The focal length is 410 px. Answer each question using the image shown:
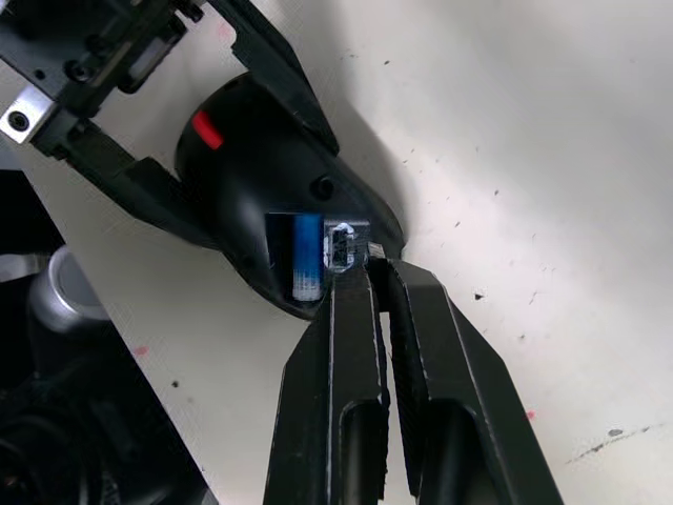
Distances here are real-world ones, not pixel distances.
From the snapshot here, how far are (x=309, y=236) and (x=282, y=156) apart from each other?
0.102ft

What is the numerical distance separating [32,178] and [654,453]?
0.299 m

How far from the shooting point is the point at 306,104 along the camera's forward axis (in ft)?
0.490

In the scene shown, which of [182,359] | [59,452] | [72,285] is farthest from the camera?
[72,285]

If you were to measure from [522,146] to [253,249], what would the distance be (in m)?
0.106

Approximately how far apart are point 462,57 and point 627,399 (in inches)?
5.41

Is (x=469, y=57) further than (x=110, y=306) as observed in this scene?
No

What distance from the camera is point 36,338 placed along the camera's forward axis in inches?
13.70

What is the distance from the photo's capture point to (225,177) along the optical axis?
0.156m

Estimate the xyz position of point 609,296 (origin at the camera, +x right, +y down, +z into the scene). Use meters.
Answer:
(0.096, 0.018, 0.143)

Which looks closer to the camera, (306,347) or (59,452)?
(306,347)

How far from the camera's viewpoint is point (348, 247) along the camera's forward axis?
143 mm

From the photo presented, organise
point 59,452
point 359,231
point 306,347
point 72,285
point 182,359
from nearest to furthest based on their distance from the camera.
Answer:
point 306,347
point 359,231
point 182,359
point 59,452
point 72,285

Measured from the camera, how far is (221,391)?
0.620ft

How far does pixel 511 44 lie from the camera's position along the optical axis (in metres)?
0.150

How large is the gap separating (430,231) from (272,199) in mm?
62

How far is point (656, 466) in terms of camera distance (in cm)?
14.2

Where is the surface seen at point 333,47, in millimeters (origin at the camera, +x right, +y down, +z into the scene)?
(-2, -82, 169)

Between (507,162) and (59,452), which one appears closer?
(507,162)

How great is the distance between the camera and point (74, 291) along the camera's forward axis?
340 mm

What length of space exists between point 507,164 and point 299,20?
104 mm

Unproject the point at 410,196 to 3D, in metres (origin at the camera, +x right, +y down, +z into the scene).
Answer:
(0.029, -0.020, 0.163)

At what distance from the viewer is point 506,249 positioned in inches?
6.01
